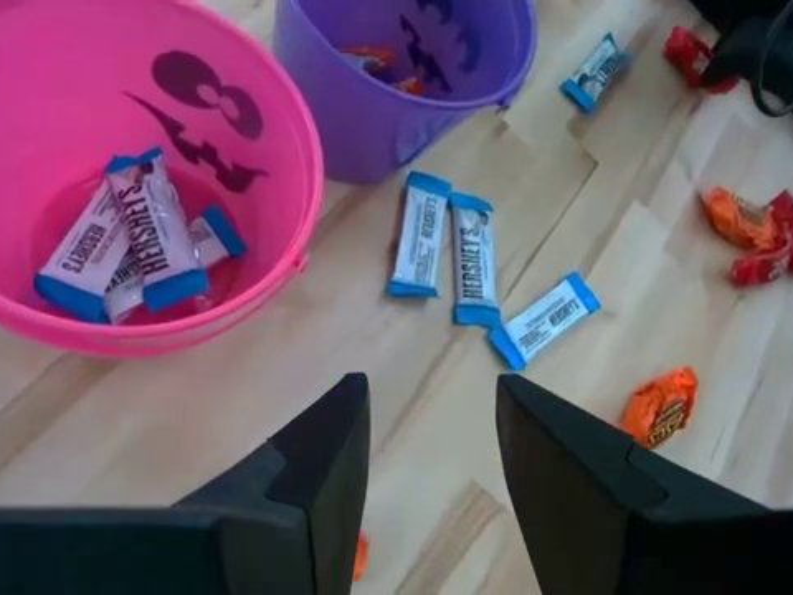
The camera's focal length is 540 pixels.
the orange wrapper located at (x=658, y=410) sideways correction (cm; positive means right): 18.0
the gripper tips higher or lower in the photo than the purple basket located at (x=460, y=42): lower
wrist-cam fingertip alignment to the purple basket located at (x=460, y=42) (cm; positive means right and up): (3.6, 9.6)
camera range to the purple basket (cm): 34.4
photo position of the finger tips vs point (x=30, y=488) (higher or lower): higher
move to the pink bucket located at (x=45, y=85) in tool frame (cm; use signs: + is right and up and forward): (-15.9, 6.6, 15.2)
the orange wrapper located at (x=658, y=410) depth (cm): 37.4
